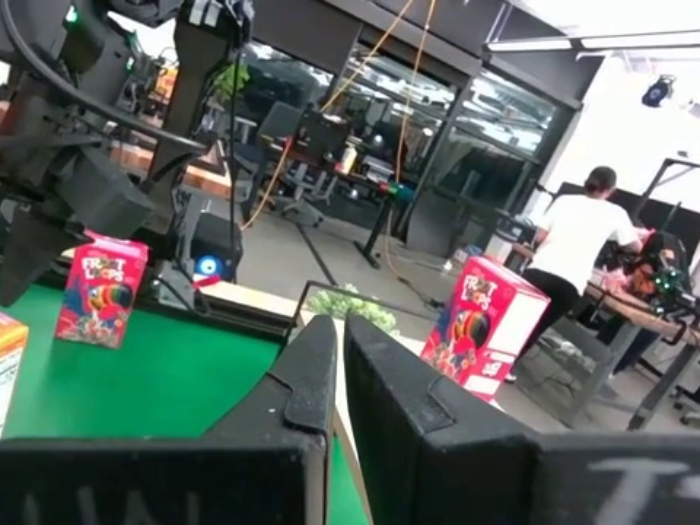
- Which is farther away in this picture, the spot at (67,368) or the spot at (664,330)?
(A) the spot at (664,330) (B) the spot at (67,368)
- A
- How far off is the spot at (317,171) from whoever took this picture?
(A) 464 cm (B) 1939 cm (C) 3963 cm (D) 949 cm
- A
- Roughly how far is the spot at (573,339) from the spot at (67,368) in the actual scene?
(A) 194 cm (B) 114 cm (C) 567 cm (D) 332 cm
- D
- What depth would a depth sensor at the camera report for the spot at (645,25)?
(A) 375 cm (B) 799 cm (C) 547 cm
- A
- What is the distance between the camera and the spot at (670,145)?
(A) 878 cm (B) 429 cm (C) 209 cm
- B
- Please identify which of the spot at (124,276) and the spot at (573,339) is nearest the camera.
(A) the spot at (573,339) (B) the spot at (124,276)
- B
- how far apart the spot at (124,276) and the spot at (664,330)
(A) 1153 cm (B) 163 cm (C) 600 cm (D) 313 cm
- D
